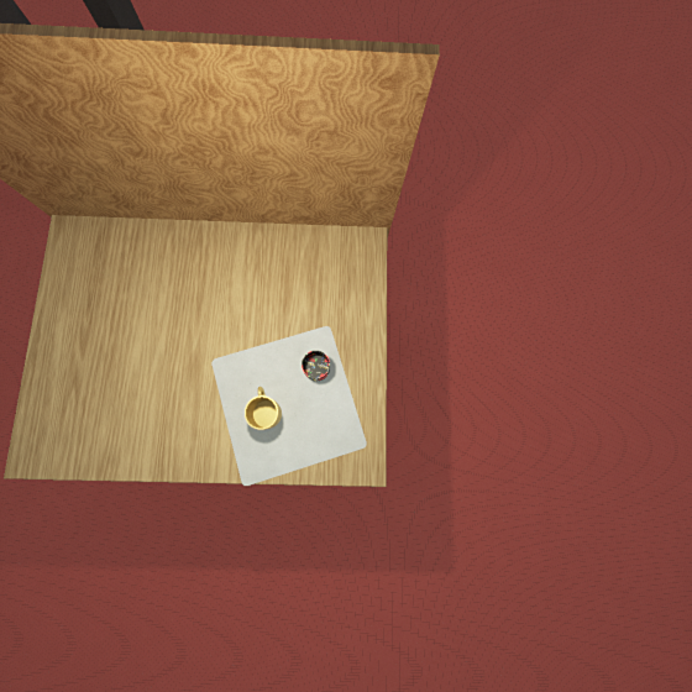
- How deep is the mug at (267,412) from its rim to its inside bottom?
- 3.6 inches
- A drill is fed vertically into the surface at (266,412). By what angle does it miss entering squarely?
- 0°
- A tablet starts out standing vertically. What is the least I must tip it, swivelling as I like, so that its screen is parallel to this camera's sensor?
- 78°
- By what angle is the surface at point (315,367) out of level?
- 0°
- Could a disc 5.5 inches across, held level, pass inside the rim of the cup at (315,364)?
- no
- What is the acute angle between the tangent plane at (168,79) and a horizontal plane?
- 90°
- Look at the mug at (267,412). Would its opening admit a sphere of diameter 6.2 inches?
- no
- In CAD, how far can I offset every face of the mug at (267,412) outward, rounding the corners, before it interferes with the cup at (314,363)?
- 4.1 inches
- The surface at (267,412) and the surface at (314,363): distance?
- 7.1 inches
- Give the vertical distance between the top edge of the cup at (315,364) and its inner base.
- 2.6 inches
